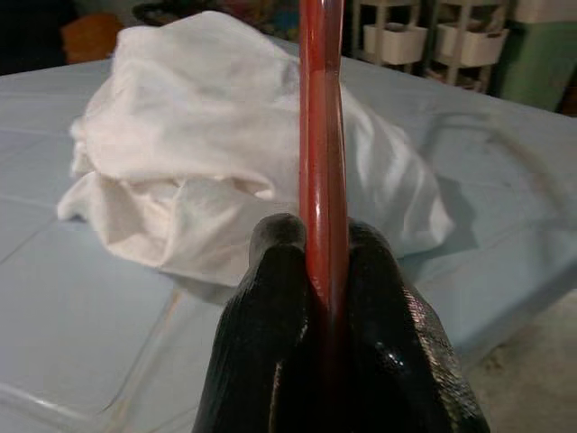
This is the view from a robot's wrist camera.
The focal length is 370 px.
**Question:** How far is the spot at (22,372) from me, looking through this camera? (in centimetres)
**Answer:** roughly 14.9 centimetres

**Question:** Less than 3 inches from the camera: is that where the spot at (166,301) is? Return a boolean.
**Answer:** false

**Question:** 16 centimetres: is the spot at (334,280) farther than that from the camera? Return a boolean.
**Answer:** false

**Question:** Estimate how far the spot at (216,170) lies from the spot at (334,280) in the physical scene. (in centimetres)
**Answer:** roughly 11.2 centimetres

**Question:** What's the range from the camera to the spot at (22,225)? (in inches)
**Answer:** roughly 9.2 inches

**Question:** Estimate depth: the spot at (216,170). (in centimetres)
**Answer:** roughly 16.5 centimetres

